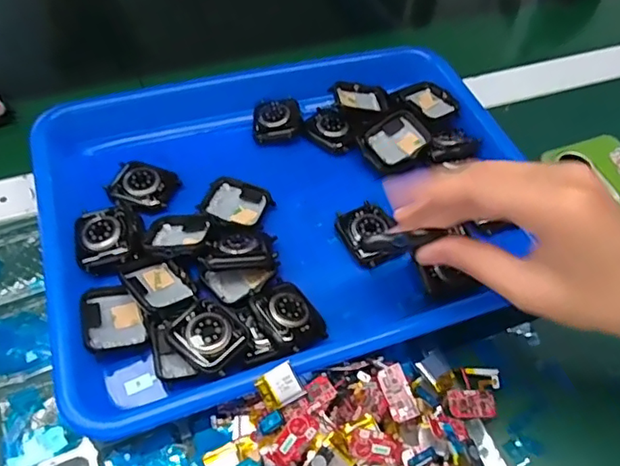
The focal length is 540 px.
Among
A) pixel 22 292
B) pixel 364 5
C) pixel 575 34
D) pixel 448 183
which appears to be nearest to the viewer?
pixel 448 183

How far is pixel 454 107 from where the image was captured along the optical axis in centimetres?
43.1

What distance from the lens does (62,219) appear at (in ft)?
1.118

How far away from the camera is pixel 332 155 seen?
405mm

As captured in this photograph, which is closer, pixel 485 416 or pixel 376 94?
pixel 485 416

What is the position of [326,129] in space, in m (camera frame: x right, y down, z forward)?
(0.013, -0.079, 0.414)

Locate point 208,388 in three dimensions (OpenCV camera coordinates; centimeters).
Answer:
(-5.3, 8.2, 28.5)

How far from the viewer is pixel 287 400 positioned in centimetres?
27.6

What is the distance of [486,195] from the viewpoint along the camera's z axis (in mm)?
239

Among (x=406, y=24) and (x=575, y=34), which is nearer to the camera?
(x=575, y=34)

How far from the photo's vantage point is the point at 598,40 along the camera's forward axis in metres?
1.202

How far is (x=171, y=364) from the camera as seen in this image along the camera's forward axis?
0.994 feet

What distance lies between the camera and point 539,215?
0.763ft

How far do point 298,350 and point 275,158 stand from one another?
0.516 ft

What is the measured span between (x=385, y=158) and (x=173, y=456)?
0.791 ft

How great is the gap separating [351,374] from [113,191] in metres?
0.201

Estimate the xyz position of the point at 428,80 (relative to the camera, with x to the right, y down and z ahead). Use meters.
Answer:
(0.099, -0.128, 0.454)

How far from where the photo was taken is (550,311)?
25.3 cm

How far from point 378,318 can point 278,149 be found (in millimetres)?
153

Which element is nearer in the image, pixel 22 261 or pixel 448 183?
pixel 448 183

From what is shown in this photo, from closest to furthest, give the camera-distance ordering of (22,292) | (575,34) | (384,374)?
(384,374), (22,292), (575,34)

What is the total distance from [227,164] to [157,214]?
0.065 meters
